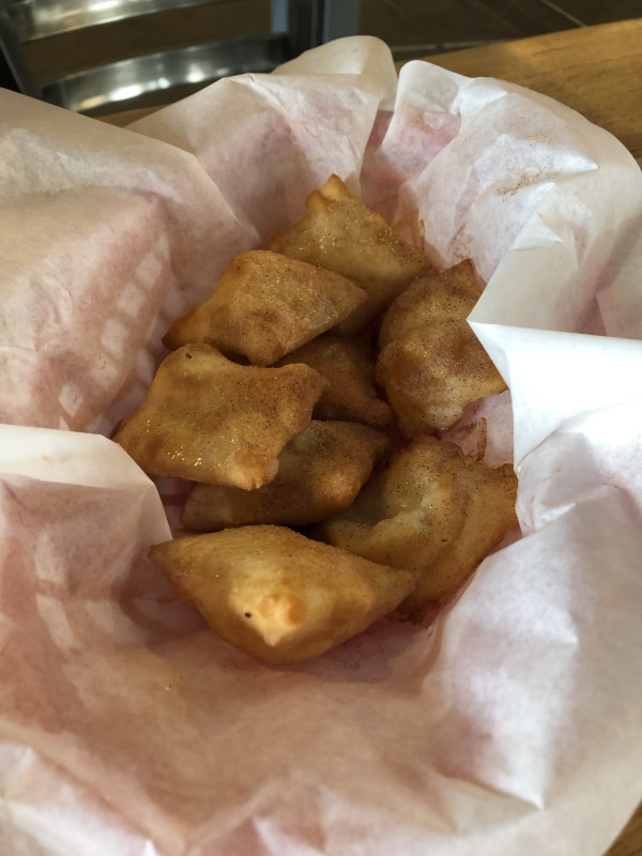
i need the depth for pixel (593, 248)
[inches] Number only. 13.2
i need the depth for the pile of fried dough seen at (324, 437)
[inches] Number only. 13.3
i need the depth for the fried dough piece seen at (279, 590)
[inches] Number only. 11.0
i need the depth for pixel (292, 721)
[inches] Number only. 10.7
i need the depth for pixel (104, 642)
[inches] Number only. 11.3
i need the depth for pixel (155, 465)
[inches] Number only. 12.6
